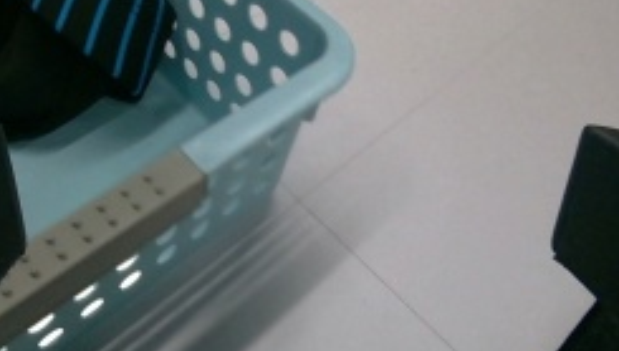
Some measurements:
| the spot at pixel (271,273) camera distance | 20.5 cm |
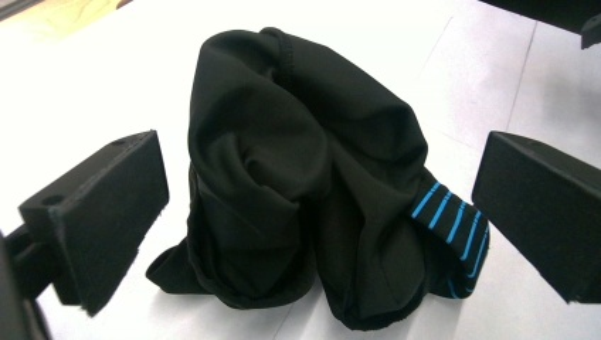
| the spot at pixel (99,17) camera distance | 31.1 cm |
